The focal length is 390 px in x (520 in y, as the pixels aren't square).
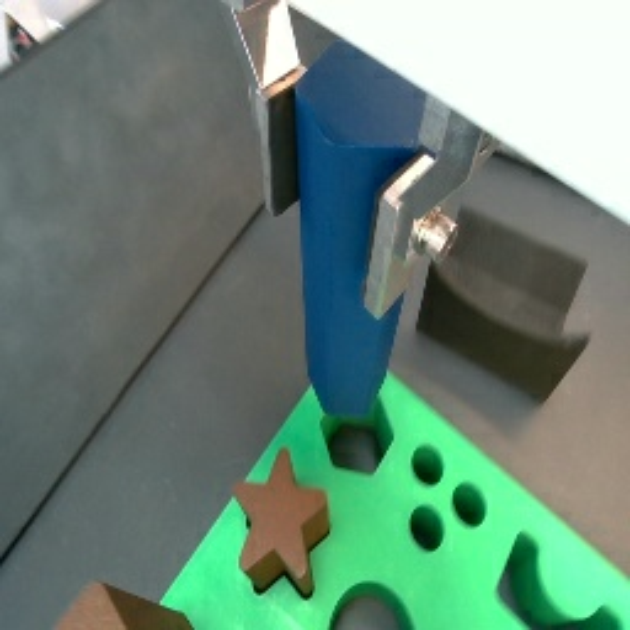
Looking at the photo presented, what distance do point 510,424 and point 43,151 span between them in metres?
0.437

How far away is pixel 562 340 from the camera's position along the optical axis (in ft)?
0.931

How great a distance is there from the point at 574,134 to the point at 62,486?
390mm

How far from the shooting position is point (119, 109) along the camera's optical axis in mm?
365

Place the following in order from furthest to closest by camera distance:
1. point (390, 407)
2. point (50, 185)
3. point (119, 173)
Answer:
point (119, 173)
point (50, 185)
point (390, 407)

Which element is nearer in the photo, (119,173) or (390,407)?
(390,407)

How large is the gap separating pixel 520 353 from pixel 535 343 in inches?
0.70

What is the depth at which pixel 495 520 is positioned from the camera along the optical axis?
0.248 metres

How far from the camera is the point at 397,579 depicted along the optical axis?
0.237 metres

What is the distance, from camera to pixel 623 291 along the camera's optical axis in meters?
0.377

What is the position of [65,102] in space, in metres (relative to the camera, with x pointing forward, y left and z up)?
(0.339, 0.215, 0.144)

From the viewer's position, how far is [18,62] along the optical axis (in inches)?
12.66

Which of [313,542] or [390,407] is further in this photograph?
[390,407]

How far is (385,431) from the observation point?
29.8 cm

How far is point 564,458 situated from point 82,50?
1.629 feet

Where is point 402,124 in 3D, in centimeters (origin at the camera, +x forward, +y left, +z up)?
(12.3, -3.0, 4.7)

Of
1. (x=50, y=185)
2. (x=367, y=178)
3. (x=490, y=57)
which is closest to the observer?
(x=490, y=57)

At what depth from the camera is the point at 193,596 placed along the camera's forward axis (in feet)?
0.788

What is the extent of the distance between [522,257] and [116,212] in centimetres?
38.9

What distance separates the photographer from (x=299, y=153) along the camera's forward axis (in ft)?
0.487

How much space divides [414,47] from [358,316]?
4.19 inches

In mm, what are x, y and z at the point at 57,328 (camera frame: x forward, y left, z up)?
(329, 215, -7)
